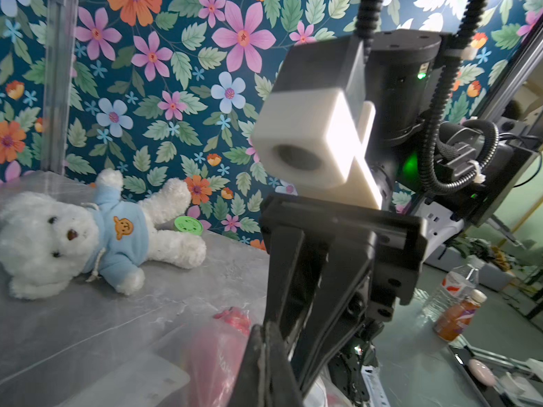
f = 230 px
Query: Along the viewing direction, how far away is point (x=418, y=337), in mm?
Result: 666 mm.
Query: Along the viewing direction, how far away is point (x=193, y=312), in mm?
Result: 431 mm.
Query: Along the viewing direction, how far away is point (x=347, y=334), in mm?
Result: 129 mm.
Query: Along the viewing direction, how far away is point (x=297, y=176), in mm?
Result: 98 mm.
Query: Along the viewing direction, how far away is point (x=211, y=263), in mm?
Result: 559 mm.
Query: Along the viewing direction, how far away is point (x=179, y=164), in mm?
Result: 649 mm.
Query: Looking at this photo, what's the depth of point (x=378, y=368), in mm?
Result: 505 mm.
